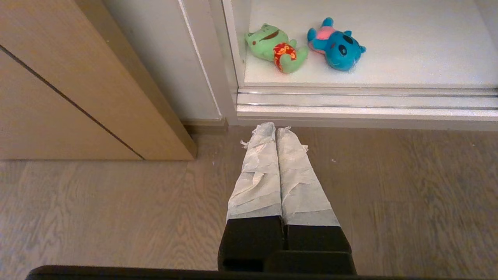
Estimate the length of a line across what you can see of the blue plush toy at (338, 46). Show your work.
True size ~ 14.9 cm
Endpoints: (319, 30), (356, 62)
Size in pixels = sqrt((356 - 319)**2 + (62 - 30)**2) = 49 px
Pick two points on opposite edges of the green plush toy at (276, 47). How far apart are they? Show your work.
True size ~ 18.2 cm
Endpoints: (251, 32), (302, 63)
Size in pixels = sqrt((302 - 251)**2 + (63 - 32)**2) = 60 px
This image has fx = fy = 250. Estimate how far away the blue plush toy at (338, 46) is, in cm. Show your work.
Depth = focal length * true size / size in pixels = 250 * 14.9 / 49 = 76.0 cm
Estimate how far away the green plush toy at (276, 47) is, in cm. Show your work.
Depth = focal length * true size / size in pixels = 250 * 18.2 / 60 = 75.8 cm
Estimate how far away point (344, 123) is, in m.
0.77
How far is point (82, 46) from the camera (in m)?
0.35
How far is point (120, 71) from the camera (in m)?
0.40
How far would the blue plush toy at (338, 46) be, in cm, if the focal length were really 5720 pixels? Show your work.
Depth = focal length * true size / size in pixels = 5720 * 14.9 / 49 = 1739.3 cm
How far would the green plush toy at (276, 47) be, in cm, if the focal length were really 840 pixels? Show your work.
Depth = focal length * true size / size in pixels = 840 * 18.2 / 60 = 254.8 cm
